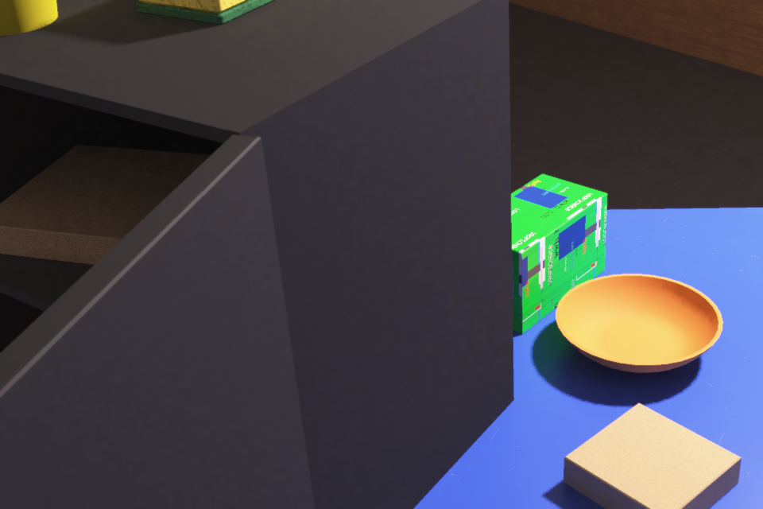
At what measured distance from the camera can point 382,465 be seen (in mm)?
632

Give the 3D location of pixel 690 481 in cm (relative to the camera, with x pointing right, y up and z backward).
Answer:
(19.0, -14.0, -65.0)

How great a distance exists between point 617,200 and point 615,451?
1.825 m

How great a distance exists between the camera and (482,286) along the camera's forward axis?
0.681 m

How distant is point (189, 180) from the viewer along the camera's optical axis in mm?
421

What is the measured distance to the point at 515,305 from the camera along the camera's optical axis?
0.827 metres

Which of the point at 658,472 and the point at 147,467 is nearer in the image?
the point at 147,467

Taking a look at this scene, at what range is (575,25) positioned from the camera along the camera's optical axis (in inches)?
138.16

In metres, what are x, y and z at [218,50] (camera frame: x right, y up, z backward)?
(-0.085, 0.107, -0.553)

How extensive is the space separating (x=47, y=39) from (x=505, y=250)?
311 mm

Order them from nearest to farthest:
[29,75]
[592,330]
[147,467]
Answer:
[147,467]
[29,75]
[592,330]

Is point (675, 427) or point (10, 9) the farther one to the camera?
point (675, 427)

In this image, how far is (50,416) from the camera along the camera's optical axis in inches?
13.02

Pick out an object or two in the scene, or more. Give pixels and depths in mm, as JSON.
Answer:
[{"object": "box", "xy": [651, 465], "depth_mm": 665}]

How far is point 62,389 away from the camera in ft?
1.100

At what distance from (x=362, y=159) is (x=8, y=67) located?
19.4cm

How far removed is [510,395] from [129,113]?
37.6 cm

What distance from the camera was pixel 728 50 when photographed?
3.077 metres
